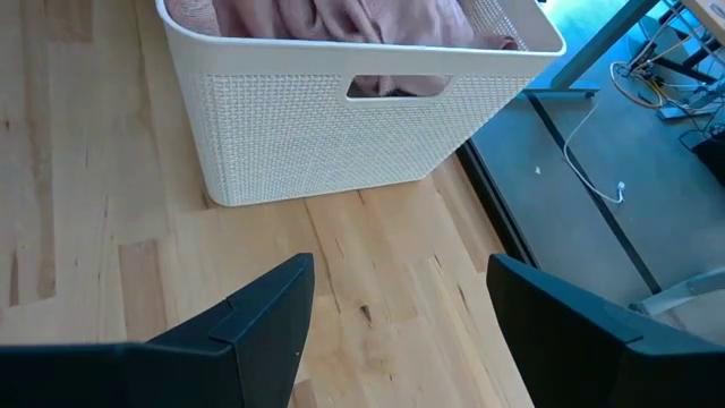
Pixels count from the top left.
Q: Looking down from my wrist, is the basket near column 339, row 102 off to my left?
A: yes
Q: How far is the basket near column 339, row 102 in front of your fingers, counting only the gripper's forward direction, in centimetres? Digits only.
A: 17.4
